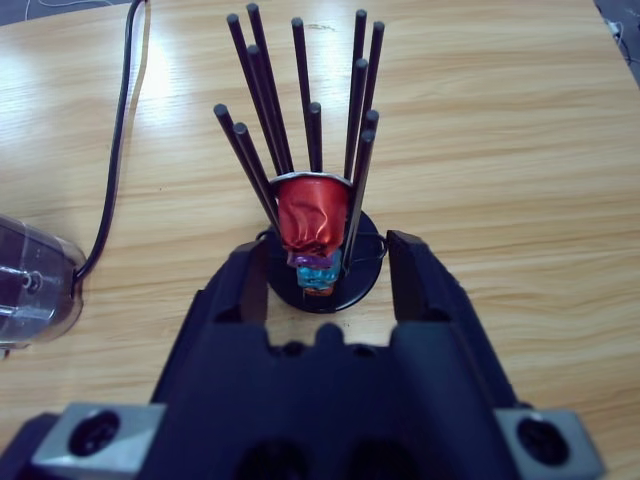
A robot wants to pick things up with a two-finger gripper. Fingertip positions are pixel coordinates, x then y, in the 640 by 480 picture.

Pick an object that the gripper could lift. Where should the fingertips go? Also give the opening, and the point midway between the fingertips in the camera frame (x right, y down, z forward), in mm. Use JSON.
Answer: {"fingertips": [[331, 94], [394, 111]], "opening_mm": 29, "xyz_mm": [15, -66, 129]}

